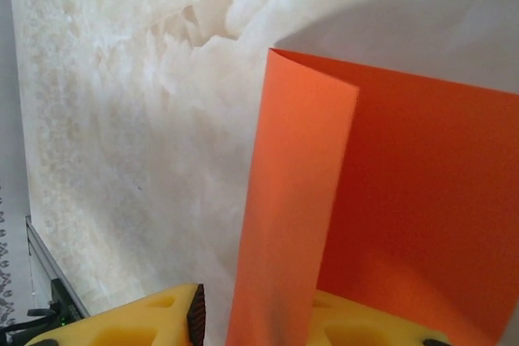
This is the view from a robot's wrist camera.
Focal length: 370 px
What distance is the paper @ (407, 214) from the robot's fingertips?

52 mm

